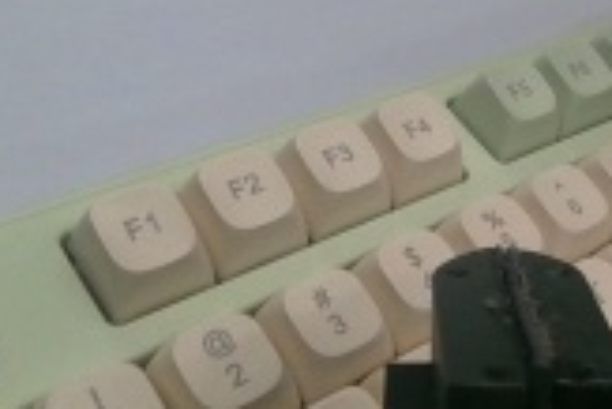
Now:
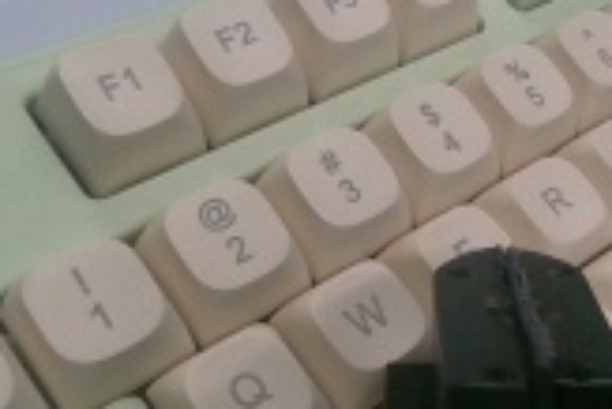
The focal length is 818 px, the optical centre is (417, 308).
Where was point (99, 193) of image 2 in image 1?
[118, 320]
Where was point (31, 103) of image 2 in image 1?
[66, 240]
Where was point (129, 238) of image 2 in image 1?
[141, 362]
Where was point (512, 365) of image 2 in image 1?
on the gripper
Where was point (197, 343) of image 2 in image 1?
out of view
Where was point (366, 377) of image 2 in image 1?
out of view
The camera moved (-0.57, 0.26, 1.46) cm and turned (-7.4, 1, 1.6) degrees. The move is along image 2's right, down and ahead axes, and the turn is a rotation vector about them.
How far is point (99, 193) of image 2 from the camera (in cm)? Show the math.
In image 1: (118, 320)
Lens distortion: small
Corrected for the turn = (118, 320) rotated by (7.4, -1, -1.6) degrees = (99, 222)
Disparity in y = 222 − 193 = 29 px
Pixels from centre = 222 − 308 = -86 px
Depth = (focal length × move down − pixels from centre × move ahead) ÷ disparity = (818 × 0.26 − (-86) × 1.46) ÷ 29 = (212.68 − (-125.56)) ÷ 29 = 338.24 ÷ 29 = 11.7 cm
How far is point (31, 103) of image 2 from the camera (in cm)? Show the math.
In image 1: (66, 240)
Lens distortion: small
Corrected for the turn = (66, 240) rotated by (7.4, -1, -1.6) degrees = (39, 141)
Disparity in y = 141 − 103 = 38 px
Pixels from centre = 141 − 308 = -167 px
Depth = (focal length × move down − pixels from centre × move ahead) ÷ disparity = (818 × 0.26 − (-167) × 1.46) ÷ 38 = (212.68 − (-243.82)) ÷ 38 = 456.5 ÷ 38 = 12.0 cm
